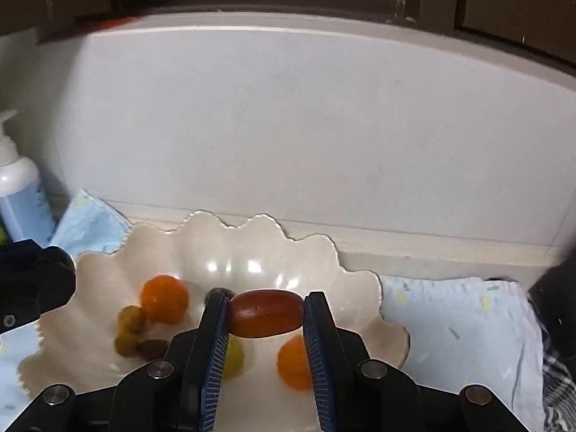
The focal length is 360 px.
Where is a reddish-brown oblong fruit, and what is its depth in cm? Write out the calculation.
Location: (264, 313)
Edges: (265, 289), (265, 337)
Span in the image = 337 − 289 = 48 px
Physical span ≈ 1.7 cm
Depth = focal length × physical span / span in the image = 360 × 1.7 / 48 = 12.8 cm
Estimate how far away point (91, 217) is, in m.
0.36
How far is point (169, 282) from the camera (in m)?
0.30
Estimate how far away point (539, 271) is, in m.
0.33
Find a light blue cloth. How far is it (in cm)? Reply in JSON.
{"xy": [457, 328], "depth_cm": 29.9}
